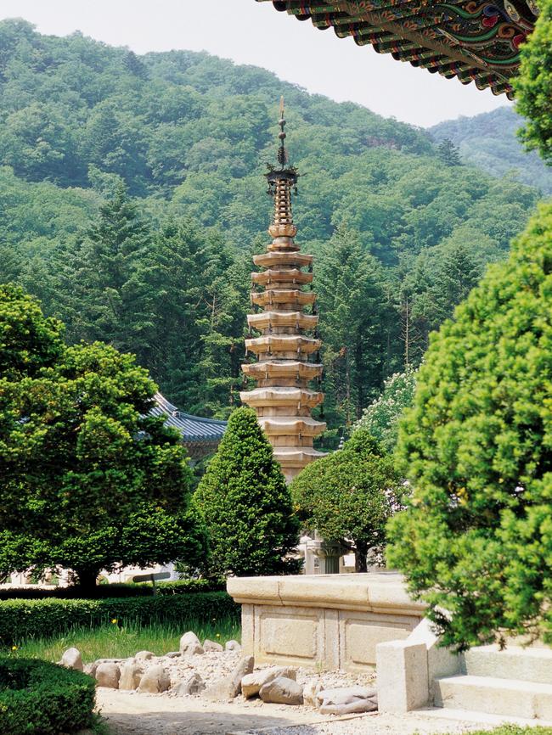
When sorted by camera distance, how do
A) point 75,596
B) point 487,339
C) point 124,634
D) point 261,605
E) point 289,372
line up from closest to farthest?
1. point 487,339
2. point 261,605
3. point 124,634
4. point 75,596
5. point 289,372

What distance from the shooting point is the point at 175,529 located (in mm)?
17406

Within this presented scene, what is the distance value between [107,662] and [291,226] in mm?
25261

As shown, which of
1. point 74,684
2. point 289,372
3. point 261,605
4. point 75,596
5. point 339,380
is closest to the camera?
point 74,684

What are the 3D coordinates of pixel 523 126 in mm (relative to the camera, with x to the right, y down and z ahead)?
(1256, -1222, 4965)

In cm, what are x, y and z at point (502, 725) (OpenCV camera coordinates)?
(166, 262, 717)

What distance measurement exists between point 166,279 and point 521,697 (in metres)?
50.8

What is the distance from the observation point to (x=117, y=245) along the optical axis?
179 feet

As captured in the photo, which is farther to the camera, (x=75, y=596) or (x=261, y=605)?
(x=75, y=596)

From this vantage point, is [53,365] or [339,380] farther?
[339,380]

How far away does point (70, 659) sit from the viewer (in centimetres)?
1063

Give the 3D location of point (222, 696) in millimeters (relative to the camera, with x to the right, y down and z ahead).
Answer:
(-533, 3251, 9664)

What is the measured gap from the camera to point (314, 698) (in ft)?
29.8

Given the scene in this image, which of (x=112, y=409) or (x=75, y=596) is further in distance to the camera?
(x=75, y=596)

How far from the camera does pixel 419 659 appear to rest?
8328 millimetres

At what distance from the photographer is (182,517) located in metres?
17.5

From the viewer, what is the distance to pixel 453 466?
429cm

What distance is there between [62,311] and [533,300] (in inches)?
1932

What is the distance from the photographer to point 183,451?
10508 mm

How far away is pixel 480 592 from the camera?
418cm

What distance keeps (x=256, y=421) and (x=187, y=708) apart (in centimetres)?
1001

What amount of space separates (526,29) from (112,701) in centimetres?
720

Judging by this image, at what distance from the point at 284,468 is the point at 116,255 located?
81.0 feet
